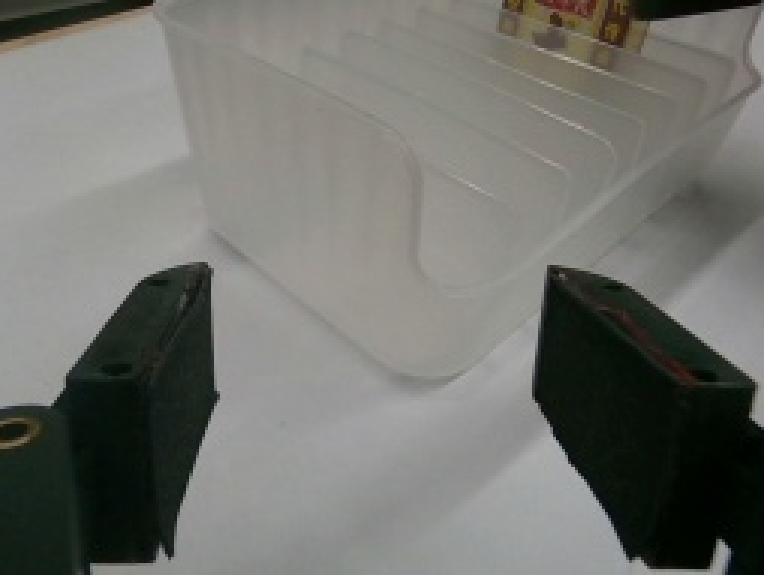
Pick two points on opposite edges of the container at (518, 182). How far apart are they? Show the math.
Real size ≈ 23.9 cm
Edge pixels: (204, 207), (757, 75)
Size in the image = √((757 - 204)² + (207 - 75)²) = 569 px
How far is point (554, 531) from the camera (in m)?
0.178
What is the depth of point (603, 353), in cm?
8.4
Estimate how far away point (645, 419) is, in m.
0.075
